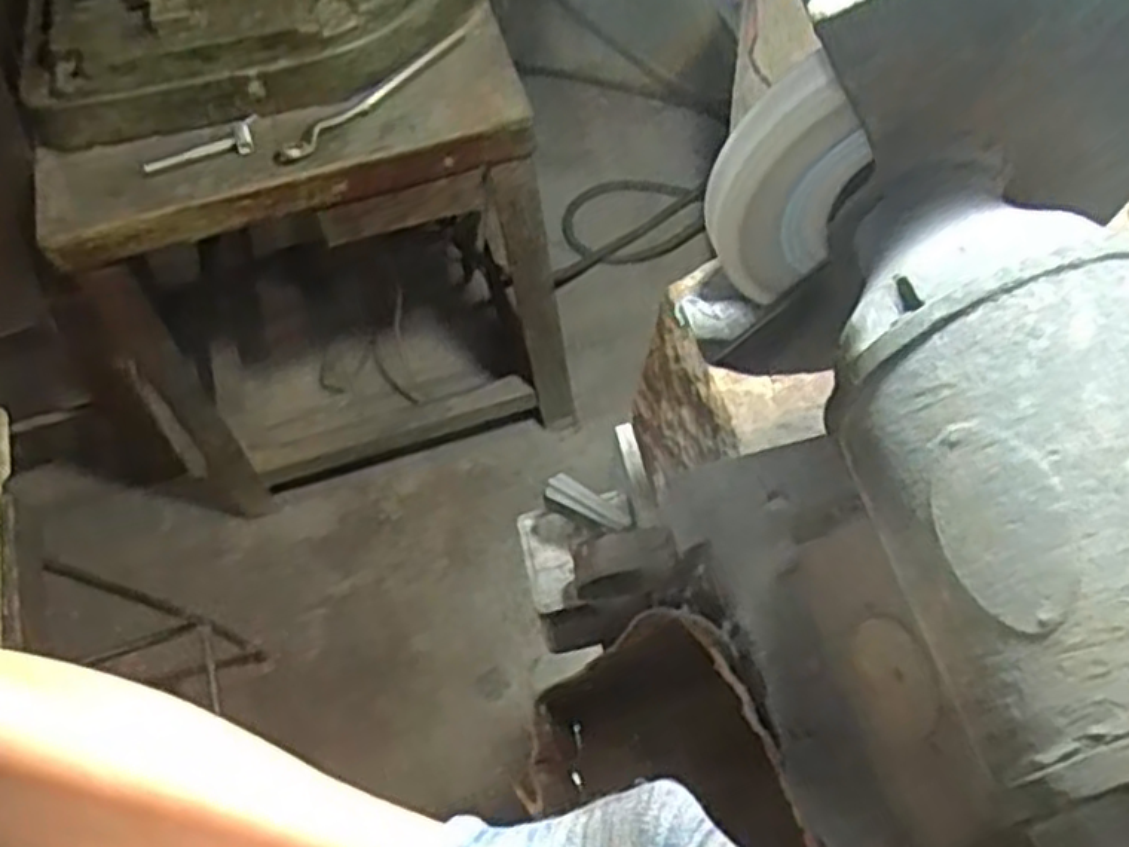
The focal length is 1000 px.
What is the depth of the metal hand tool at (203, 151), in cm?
100.5
